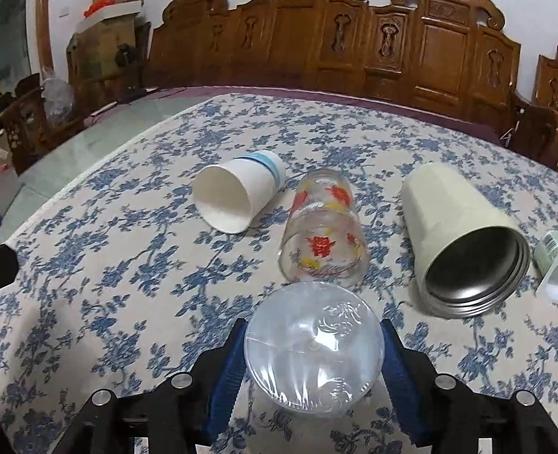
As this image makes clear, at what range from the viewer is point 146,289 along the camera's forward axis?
0.228 metres

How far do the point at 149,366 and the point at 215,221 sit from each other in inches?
6.03

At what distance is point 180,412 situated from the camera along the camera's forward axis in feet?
0.201

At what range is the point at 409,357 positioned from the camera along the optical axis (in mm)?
82

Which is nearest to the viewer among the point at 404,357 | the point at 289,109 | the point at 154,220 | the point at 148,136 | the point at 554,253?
the point at 404,357

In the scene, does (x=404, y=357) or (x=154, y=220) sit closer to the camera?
(x=404, y=357)

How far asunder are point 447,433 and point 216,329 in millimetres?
177

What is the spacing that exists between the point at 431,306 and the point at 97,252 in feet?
1.076

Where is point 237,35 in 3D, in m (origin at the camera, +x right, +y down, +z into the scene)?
(-0.254, -1.041, 1.289)

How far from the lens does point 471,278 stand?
0.193 meters

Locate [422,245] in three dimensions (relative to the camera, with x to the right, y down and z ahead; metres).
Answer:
(0.099, 0.011, 0.181)

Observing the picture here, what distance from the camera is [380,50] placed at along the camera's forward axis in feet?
3.386

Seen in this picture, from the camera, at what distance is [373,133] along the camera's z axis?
483 millimetres

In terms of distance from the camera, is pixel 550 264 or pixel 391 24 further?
pixel 391 24

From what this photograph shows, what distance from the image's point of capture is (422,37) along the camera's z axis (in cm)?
91.7

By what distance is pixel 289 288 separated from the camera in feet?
0.380

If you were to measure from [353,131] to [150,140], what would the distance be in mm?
392

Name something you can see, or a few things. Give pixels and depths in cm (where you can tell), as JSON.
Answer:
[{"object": "clear plastic cup", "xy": [313, 351]}, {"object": "white paper cup", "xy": [239, 196], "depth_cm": 25.5}, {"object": "cream metal tumbler", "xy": [463, 239]}, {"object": "printed glass", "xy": [324, 234]}]
